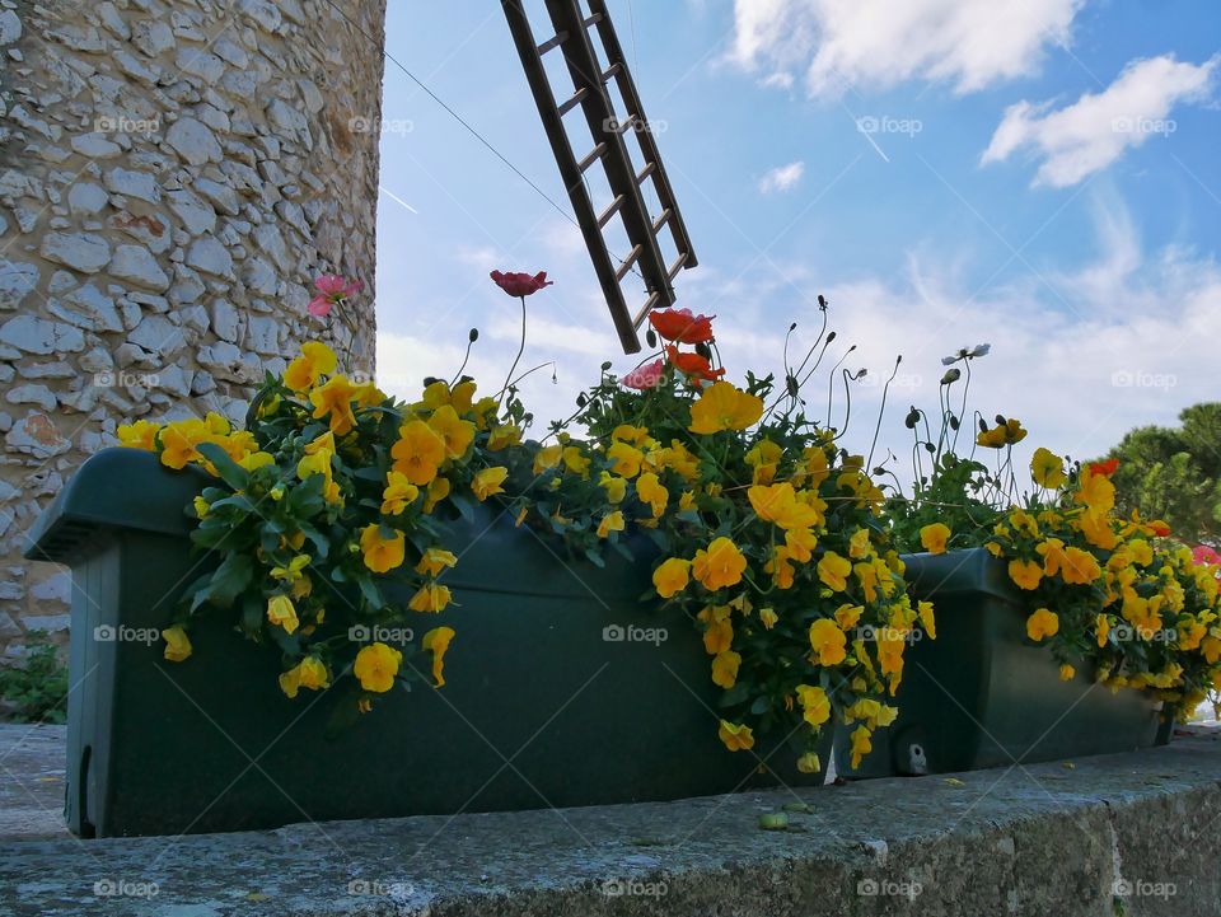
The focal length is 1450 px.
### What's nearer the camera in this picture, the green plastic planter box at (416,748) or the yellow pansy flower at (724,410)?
The green plastic planter box.

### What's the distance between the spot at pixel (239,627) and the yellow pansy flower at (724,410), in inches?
I get 19.1 inches.

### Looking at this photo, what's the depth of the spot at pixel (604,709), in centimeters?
Looks like 118.6 centimeters.

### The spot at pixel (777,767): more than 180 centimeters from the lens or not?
Nope

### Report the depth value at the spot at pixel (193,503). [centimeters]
I'd estimate 102.3 centimeters.

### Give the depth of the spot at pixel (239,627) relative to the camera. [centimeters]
102.9 centimeters, roughly.

